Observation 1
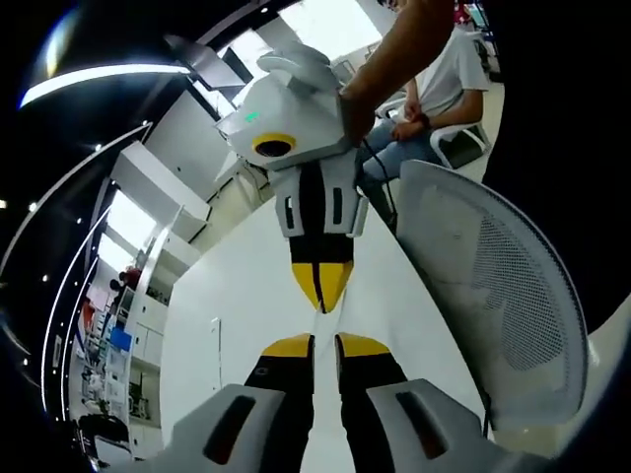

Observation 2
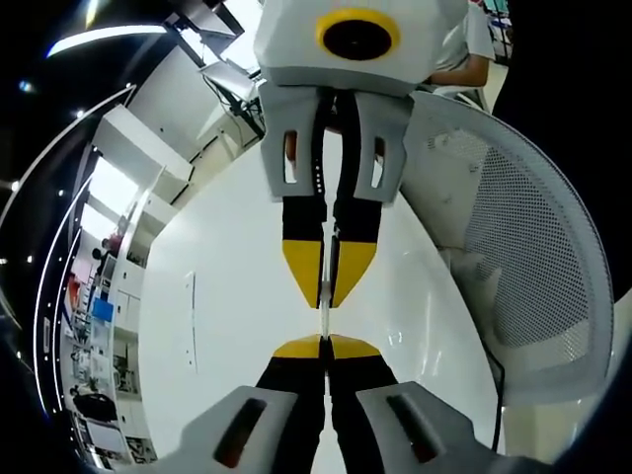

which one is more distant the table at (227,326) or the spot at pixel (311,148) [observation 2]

table at (227,326)

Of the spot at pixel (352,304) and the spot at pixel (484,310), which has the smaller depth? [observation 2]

spot at pixel (484,310)

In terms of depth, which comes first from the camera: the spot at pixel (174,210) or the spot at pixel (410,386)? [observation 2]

spot at pixel (410,386)

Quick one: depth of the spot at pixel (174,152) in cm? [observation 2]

314.0

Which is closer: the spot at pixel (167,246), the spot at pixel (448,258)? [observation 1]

spot at pixel (448,258)

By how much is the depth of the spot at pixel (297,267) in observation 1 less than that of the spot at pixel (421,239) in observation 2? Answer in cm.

11.4

